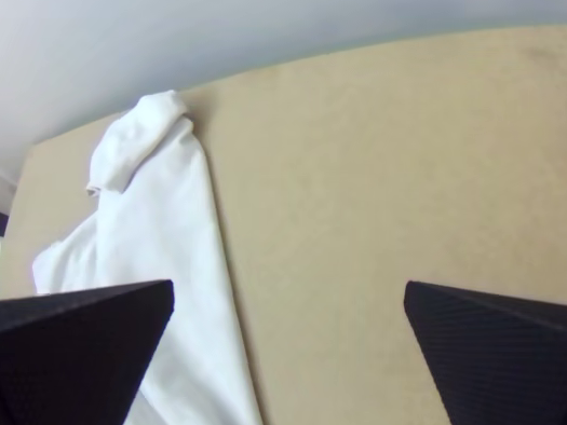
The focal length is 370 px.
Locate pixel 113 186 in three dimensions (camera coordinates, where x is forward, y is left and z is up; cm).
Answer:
(43.6, 21.5, 3.2)

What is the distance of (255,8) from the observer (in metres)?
0.381

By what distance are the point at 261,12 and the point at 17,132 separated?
2.060ft

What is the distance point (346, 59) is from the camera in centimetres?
36.9

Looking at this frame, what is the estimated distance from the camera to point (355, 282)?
288 millimetres

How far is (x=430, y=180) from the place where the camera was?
0.288 meters

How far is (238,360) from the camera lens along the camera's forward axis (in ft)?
0.993

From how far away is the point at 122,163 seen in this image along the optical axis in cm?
42.6

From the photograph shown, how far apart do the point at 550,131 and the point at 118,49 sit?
1.714ft

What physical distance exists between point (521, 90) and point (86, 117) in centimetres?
66.3

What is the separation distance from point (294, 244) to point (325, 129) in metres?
0.114

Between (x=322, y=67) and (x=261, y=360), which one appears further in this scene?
(x=322, y=67)

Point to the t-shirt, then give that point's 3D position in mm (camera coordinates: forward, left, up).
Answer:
[166,242], at (382, 124, -32)

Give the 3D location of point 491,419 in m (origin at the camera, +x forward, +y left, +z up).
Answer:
(0.060, -0.044, -0.044)

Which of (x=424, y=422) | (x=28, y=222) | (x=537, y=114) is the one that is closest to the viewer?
(x=424, y=422)

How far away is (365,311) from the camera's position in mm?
276

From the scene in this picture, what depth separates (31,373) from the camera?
0.159 feet

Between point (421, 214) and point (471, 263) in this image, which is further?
point (421, 214)
